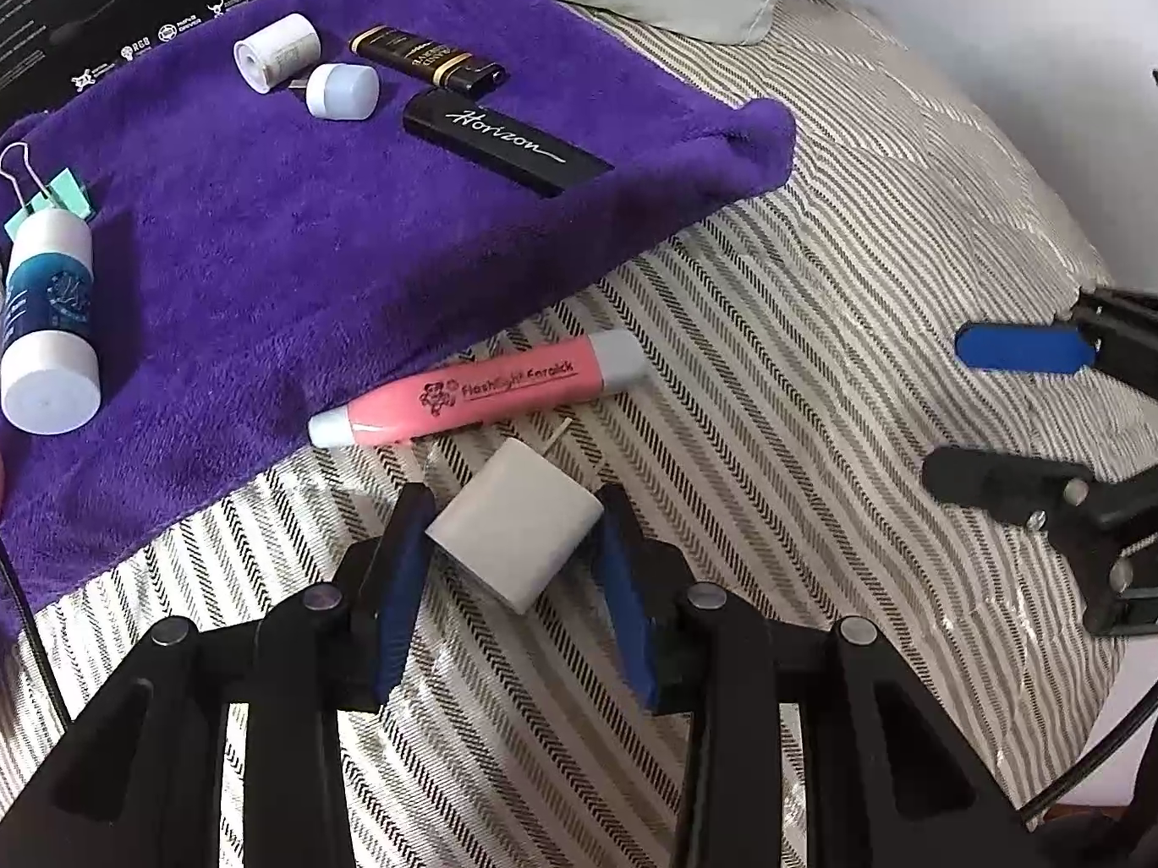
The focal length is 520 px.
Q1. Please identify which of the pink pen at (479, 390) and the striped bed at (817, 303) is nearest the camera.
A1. The pink pen.

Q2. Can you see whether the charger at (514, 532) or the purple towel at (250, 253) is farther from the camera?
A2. The purple towel.

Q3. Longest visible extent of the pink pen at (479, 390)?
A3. Roughly 8.9 cm.

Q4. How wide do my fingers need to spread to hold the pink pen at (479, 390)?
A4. Roughly 1.6 cm.

